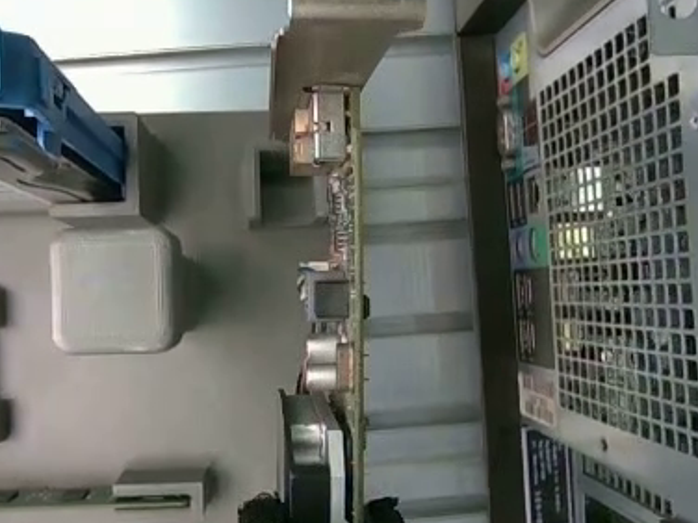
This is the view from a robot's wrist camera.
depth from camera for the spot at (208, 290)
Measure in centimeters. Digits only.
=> 30
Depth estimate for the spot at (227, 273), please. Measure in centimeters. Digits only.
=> 30
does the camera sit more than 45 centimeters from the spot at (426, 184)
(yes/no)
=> No
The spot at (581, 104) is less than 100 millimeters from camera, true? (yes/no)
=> No
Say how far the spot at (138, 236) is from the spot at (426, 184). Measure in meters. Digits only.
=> 0.18
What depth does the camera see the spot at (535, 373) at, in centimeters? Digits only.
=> 28
